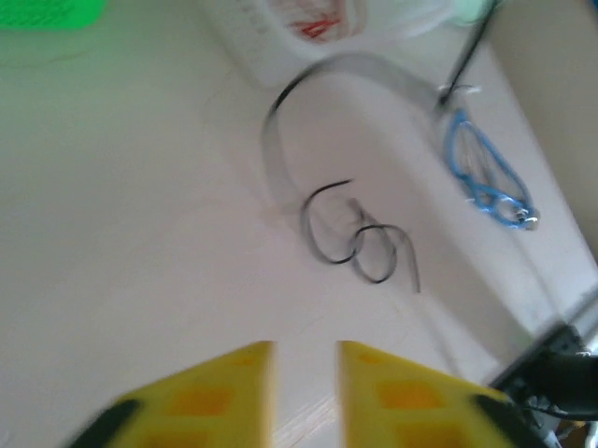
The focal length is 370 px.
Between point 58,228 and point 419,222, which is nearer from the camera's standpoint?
point 58,228

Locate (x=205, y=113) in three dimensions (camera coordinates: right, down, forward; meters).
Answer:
(-0.086, -0.100, 0.332)

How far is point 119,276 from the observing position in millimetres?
260

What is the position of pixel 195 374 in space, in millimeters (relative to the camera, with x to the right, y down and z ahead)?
(-21, 30, 73)

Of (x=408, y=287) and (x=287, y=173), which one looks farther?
(x=408, y=287)

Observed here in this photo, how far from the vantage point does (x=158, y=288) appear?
27.0 cm

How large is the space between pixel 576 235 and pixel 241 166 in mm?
566

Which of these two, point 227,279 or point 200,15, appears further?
point 200,15

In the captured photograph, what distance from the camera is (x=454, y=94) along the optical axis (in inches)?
20.70

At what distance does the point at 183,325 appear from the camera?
271mm

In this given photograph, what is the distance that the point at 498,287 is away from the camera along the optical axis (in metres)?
0.456

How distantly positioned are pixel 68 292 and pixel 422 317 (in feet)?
1.050

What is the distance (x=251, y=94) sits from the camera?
36.2 centimetres

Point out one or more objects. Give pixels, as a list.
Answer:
- loose black cable [360, 245]

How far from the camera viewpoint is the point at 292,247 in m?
0.334

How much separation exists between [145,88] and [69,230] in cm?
13.6

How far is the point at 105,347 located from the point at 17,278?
0.070 meters

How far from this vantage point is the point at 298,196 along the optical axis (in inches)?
13.91
